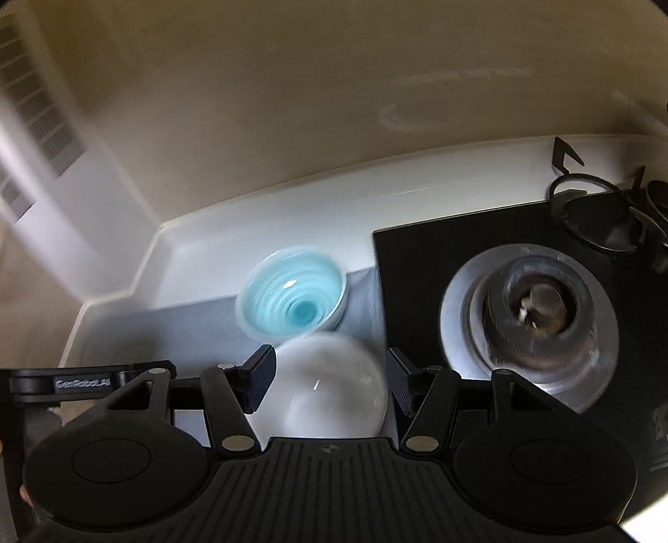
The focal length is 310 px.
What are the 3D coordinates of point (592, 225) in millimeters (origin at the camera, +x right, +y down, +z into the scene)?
(342, -71, 303)

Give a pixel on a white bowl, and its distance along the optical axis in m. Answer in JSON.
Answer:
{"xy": [330, 389], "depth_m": 0.253}

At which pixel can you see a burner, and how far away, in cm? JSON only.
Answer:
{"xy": [535, 309], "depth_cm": 23.4}

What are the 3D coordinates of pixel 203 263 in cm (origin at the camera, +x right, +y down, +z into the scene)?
(-21.1, -2.6, 48.2)

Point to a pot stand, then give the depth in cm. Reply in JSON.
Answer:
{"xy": [593, 213], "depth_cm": 31.2}

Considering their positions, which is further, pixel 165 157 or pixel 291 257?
pixel 165 157

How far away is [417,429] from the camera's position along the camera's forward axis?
0.06 metres

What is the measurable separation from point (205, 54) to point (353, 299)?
355 millimetres

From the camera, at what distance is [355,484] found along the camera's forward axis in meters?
0.05

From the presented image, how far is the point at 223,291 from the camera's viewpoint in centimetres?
42.5

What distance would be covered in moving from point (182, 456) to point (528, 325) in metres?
0.27

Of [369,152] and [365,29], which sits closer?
[365,29]

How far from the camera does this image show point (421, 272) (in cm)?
34.6

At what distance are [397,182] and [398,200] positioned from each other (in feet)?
0.09

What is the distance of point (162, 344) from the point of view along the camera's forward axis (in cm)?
38.5

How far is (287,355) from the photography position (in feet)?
0.87

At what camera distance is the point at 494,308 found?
0.25 meters

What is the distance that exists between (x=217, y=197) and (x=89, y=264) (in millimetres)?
235

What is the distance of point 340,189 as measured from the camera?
17.73 inches

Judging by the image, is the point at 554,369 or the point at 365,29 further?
the point at 365,29
